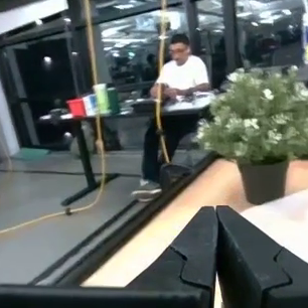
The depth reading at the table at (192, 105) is 2.07 m.
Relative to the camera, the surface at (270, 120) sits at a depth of 0.45 m.
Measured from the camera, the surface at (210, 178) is 0.68 m away.
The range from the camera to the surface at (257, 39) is 3.17 m.
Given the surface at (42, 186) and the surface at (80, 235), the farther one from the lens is the surface at (42, 186).
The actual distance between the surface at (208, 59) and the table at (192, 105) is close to 1.40 m.
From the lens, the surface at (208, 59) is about 3.27 m away.
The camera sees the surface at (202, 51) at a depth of 3.52 m.
